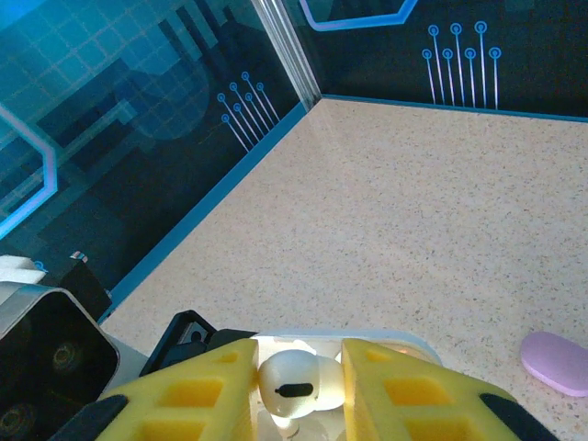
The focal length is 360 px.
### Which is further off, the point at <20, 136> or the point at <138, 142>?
The point at <138, 142>

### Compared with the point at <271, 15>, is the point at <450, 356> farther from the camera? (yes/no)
No

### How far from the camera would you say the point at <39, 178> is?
23.0in

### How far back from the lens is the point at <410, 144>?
23.6in

